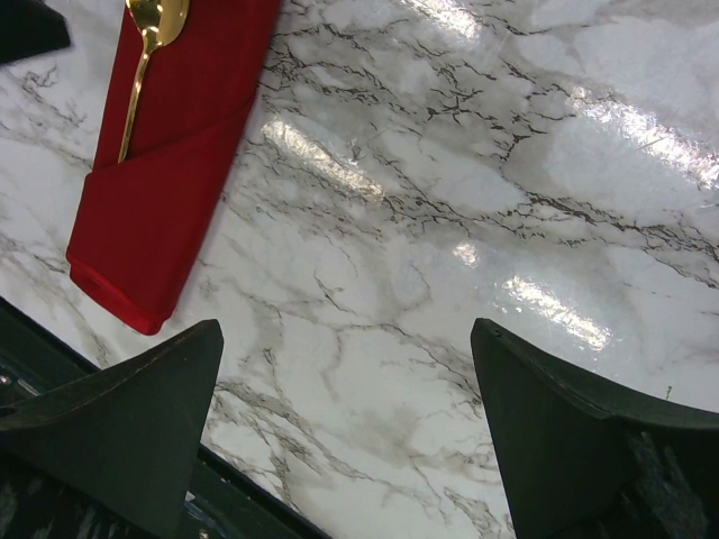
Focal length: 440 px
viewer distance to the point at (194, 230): 25.9 centimeters
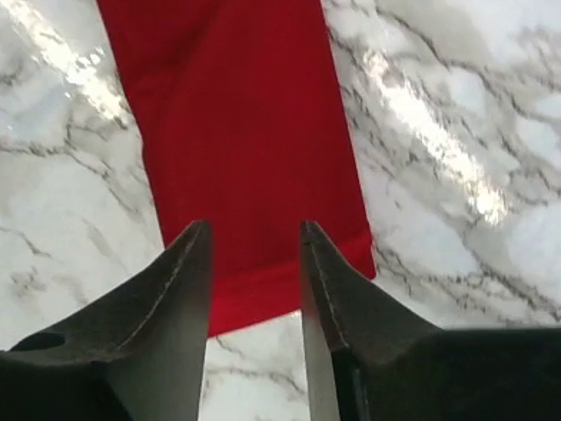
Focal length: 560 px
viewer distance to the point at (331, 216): 23.9 centimeters
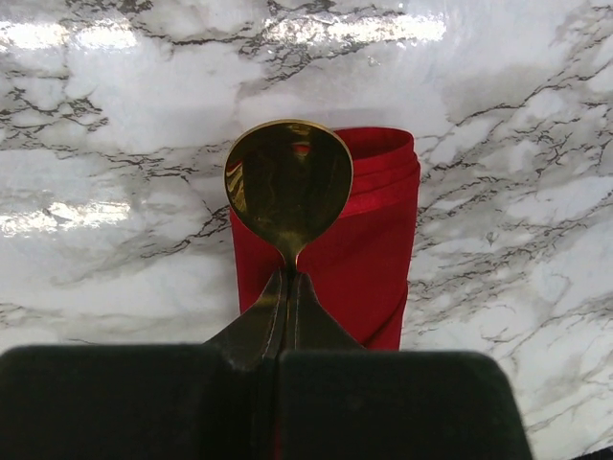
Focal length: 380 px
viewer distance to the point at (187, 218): 15.9 centimeters
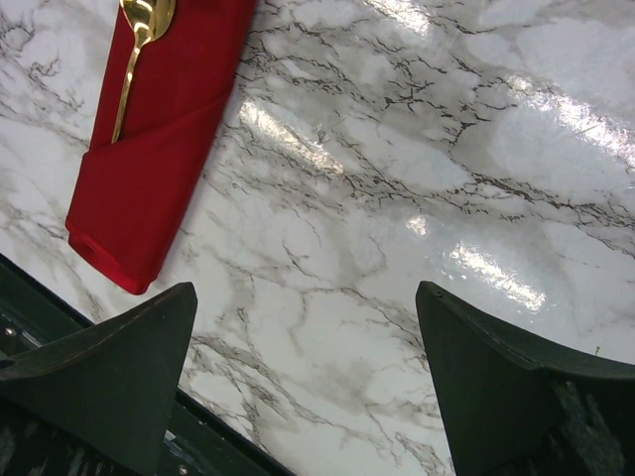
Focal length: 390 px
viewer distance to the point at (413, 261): 23.7 centimeters
